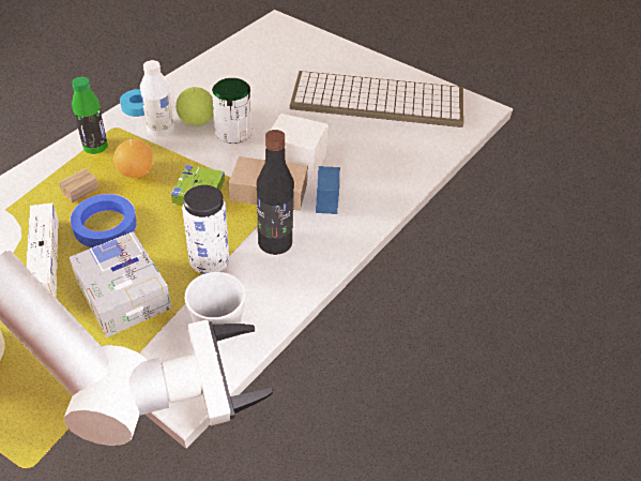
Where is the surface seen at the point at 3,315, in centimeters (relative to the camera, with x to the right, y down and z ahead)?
(-38.2, 9.1, 82.8)

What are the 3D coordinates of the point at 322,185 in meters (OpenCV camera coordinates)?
(0.003, -0.095, 1.231)

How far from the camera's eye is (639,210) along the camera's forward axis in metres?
2.308

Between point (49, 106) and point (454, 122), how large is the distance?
5.609 ft

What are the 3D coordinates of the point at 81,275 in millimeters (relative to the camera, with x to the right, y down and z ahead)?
(-366, 54, 1061)

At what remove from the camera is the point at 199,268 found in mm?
1139

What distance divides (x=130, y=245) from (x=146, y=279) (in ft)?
0.254

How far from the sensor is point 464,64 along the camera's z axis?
9.358ft

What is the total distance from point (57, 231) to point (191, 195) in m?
0.293

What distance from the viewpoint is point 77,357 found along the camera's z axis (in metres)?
0.845

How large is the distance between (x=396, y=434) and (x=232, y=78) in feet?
3.059

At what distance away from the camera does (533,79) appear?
2797mm

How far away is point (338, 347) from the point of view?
1885 millimetres

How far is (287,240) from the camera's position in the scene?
118.0 centimetres

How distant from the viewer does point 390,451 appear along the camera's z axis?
5.544 ft

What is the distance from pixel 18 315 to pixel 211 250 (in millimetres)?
346

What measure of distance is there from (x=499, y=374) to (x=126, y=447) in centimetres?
95.4

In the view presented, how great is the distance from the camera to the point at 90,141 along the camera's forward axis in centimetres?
132.7

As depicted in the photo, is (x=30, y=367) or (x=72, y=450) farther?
(x=72, y=450)
